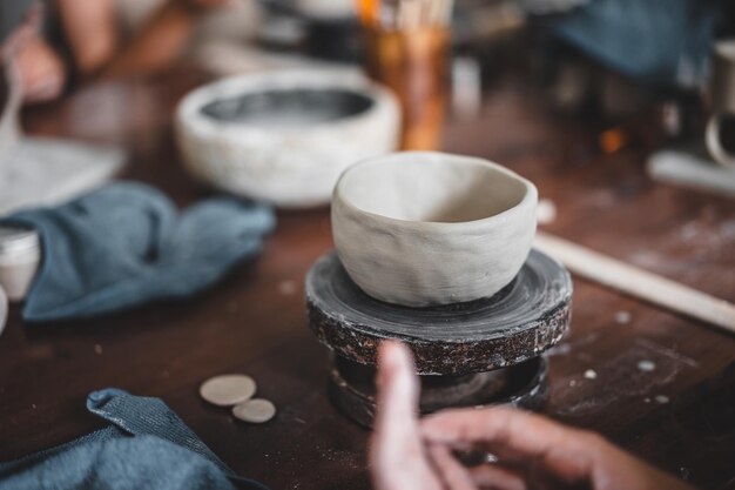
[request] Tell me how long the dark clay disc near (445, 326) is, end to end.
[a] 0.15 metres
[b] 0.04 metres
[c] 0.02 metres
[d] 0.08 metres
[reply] a
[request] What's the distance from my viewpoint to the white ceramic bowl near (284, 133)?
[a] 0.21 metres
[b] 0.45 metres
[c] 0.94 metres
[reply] c
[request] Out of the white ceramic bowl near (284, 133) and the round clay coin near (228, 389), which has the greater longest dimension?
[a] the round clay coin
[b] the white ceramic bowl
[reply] b
